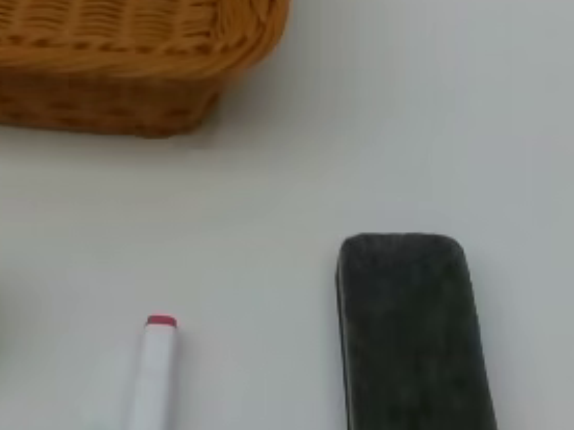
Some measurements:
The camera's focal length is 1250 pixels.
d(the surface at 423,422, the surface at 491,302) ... 7.9 centimetres
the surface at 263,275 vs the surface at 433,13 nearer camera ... the surface at 263,275
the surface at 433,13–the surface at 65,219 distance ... 22.1 centimetres
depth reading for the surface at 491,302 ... 49.3 centimetres
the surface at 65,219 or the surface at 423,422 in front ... the surface at 423,422
